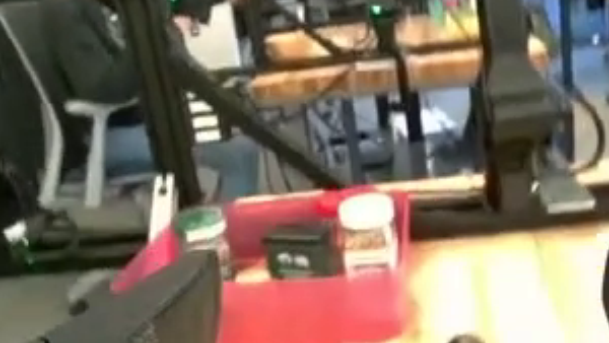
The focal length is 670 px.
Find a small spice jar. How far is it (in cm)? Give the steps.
Position in the image: (366, 210)
Opposite edges: (364, 193), (370, 268)
Span in pixels = √((370 - 364)² + (268 - 193)²) = 75 px
Real span ≈ 6.3 cm
Depth = focal length × real span / span in pixels = 670 × 6.3 / 75 = 56.3 cm
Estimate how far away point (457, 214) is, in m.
0.730
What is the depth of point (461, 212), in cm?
73.6
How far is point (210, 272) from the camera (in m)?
0.100
